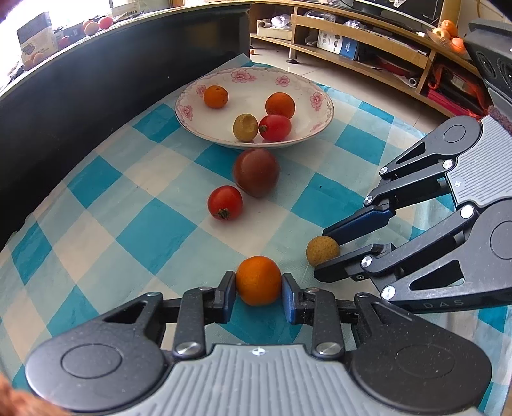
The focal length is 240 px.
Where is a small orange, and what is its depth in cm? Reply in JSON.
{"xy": [258, 280], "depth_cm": 14.4}
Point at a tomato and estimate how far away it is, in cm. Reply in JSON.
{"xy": [225, 202], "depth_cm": 18.6}
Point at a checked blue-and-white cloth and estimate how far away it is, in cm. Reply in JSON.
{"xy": [134, 230], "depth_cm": 19.0}
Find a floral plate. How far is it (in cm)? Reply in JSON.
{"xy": [317, 98], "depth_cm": 26.7}
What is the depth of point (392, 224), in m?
0.201
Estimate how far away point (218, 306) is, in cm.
10.4
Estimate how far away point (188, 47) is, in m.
0.270
